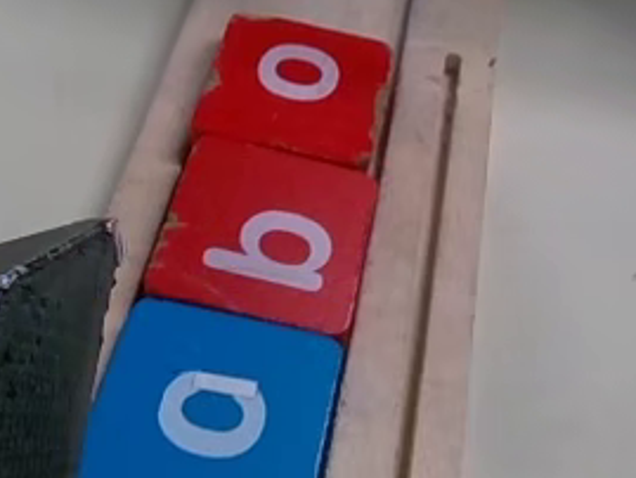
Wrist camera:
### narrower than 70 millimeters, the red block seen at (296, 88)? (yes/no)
yes

